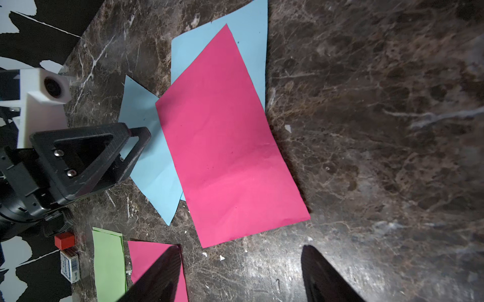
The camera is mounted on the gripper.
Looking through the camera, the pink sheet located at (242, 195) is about 7.3 in away.
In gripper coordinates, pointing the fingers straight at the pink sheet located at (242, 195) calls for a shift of 0.1 in right and 1.3 in down.
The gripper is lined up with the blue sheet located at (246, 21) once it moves 0.2 in right and 4.9 in up.
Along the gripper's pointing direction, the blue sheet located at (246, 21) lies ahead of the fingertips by 6.0 in.
